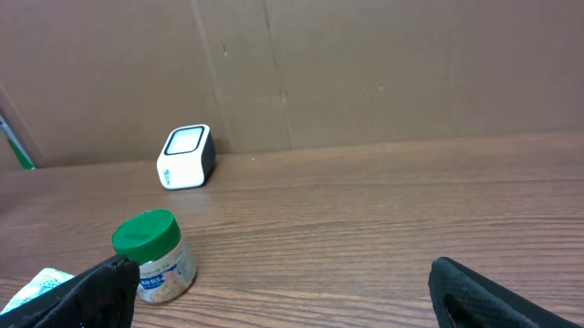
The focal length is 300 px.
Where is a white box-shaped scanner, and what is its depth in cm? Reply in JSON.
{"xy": [185, 164], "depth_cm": 54.9}
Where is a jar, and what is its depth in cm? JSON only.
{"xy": [149, 240], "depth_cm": 29.4}
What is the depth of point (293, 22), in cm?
54.3
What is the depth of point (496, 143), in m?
0.522
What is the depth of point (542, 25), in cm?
46.5
